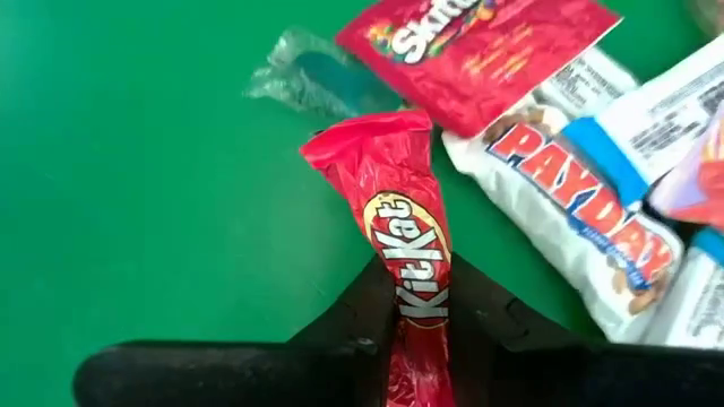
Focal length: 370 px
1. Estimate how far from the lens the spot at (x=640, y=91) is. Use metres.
Estimated at 0.127 metres.
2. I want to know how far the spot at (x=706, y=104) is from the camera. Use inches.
Somewhere near 4.9 inches.
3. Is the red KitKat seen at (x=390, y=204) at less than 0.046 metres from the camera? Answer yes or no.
No
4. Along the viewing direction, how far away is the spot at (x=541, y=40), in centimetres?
13.7 centimetres from the camera.
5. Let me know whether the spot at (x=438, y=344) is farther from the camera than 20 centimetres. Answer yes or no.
No
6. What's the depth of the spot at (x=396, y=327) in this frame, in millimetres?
That's 91 millimetres.
